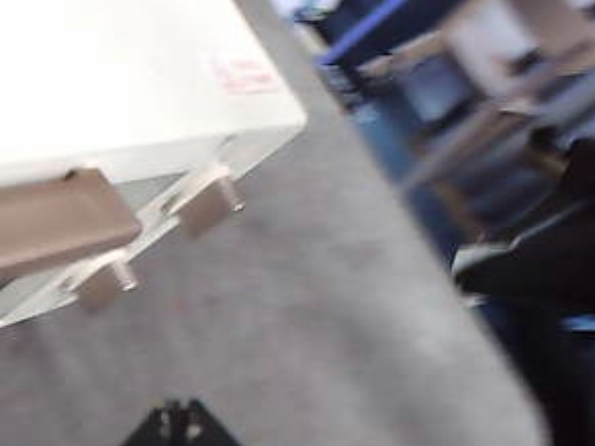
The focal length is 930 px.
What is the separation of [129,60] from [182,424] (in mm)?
222

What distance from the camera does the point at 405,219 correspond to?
0.98m

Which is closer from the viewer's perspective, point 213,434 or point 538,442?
point 213,434

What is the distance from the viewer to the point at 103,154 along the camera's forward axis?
288 mm

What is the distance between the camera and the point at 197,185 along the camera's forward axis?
0.39 m

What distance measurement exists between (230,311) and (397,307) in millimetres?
245

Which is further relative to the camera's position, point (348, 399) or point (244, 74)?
point (348, 399)

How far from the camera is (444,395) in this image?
829 mm

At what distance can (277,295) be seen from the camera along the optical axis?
709mm

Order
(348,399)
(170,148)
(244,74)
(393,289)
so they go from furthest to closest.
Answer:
(393,289) → (348,399) → (244,74) → (170,148)

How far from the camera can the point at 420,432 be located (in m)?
0.76

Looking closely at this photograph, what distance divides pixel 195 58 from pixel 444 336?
589 millimetres

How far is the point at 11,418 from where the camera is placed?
0.45 meters

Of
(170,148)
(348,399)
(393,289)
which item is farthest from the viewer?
(393,289)

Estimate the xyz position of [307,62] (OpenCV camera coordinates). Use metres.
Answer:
(0.010, -0.174, 1.018)

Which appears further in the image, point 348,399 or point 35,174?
point 348,399

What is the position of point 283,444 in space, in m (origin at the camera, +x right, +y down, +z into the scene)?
(-0.009, 0.146, 0.612)

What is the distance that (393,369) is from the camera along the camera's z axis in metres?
0.79

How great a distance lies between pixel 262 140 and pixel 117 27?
0.09 meters

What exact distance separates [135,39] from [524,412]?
0.71m

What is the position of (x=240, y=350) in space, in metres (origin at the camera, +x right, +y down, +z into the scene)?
(-0.039, 0.088, 0.633)

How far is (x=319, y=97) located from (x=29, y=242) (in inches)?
30.19

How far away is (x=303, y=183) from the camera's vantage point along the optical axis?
0.85m
